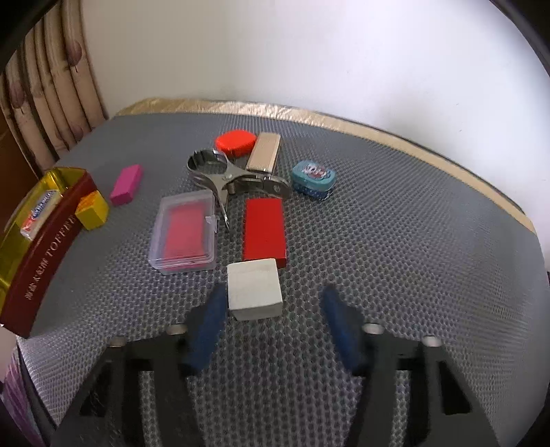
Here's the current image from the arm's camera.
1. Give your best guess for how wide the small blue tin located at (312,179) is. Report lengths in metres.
0.041 m wide.
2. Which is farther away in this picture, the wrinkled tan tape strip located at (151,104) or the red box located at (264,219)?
It's the wrinkled tan tape strip.
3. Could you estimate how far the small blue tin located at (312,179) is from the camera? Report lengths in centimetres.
About 18.6 cm.
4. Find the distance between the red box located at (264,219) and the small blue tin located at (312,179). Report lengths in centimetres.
The distance is about 6.1 cm.
